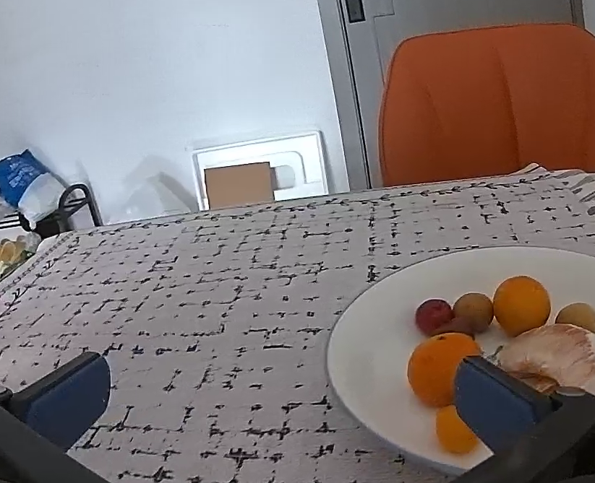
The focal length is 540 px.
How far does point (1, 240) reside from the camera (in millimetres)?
2001

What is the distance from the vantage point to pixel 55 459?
0.215 feet

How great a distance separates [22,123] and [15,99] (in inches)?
4.07

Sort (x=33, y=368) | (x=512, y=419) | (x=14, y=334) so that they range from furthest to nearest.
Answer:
(x=14, y=334) → (x=33, y=368) → (x=512, y=419)

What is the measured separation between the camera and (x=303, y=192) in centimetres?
188.9

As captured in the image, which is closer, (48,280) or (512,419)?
(512,419)

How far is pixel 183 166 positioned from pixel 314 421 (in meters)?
1.74

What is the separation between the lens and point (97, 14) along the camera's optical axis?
68.74 inches

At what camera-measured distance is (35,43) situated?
1814mm

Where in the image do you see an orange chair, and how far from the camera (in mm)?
(518,107), 819 mm

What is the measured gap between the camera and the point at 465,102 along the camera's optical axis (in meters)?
0.81

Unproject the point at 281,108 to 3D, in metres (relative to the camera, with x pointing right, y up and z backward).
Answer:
(-0.053, 0.455, -1.811)

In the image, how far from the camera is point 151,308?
449 mm

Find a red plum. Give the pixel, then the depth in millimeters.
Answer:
(432, 314), 333 millimeters

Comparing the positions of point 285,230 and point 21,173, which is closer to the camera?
point 285,230

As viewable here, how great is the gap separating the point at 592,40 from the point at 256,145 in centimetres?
126.7

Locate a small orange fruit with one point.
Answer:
[454,429]

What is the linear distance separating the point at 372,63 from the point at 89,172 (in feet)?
3.80

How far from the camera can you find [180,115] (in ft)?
6.13

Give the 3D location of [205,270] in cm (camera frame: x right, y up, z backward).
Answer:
(-8.6, -2.7, -50.3)
